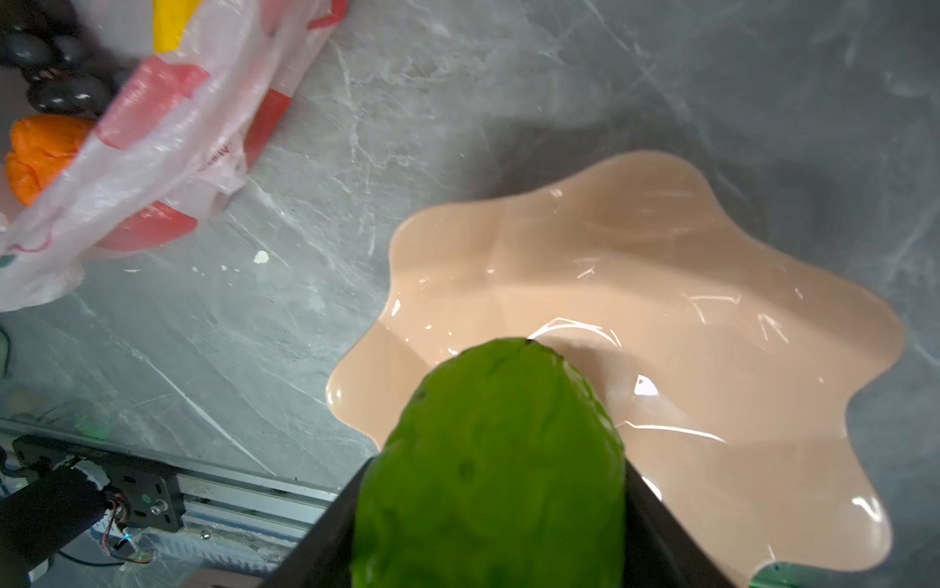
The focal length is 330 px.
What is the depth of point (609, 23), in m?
0.162
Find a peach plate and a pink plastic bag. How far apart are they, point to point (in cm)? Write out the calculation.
Peach plate: at (726, 346), depth ~ 16.8 cm
Pink plastic bag: at (174, 143), depth ~ 13.2 cm
Offset in the image plane ~ 26.0 cm
Depth offset = 16.8 - 13.2 = 3.6 cm
Total distance = sqrt(offset in the image plane**2 + depth offset**2) = sqrt(26.0**2 + 3.6**2) = 26.2 cm
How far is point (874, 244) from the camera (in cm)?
16.5
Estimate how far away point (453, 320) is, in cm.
19.2
